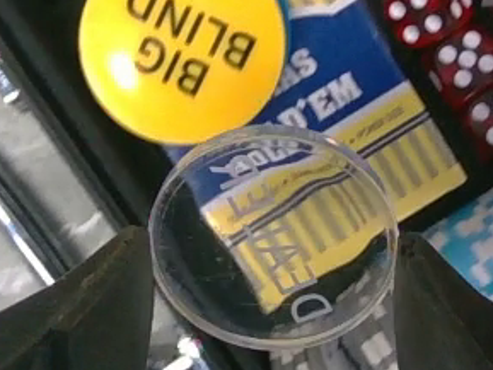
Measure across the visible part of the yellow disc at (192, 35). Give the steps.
True size ≈ 5.1 cm
Edges: (86, 78), (280, 0)
Size in the image = sqrt((280 - 86)^2 + (78 - 0)^2) = 209 px
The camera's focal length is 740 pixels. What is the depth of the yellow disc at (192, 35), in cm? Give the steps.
Depth = focal length * true size / size in the image = 740 * 5.1 / 209 = 18.1 cm
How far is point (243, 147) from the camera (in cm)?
14.2
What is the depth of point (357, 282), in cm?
15.4
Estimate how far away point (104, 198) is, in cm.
18.9
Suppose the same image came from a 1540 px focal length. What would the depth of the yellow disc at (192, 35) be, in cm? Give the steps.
Depth = focal length * true size / size in the image = 1540 * 5.1 / 209 = 37.6 cm
